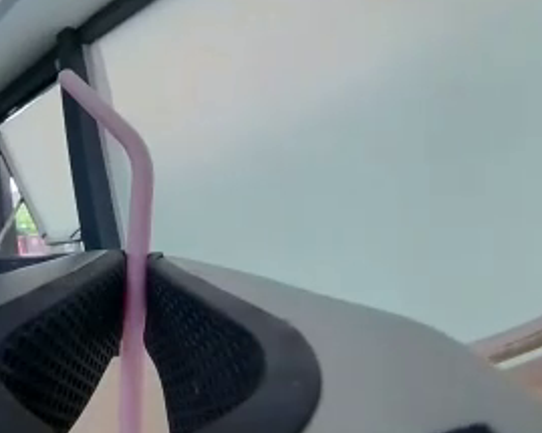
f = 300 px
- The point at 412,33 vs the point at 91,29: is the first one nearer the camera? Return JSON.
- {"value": true}
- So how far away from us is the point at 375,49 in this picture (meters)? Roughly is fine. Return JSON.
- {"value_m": 0.67}
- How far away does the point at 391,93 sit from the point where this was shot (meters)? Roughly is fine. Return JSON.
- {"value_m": 0.68}
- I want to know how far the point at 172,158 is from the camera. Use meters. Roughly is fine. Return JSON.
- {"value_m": 0.85}
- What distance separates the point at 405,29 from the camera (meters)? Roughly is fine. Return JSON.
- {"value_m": 0.64}
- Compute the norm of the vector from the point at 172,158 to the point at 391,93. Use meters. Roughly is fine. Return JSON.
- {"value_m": 0.59}
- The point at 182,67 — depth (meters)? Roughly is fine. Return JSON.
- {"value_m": 0.79}
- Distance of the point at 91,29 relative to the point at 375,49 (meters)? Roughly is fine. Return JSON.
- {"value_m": 0.92}
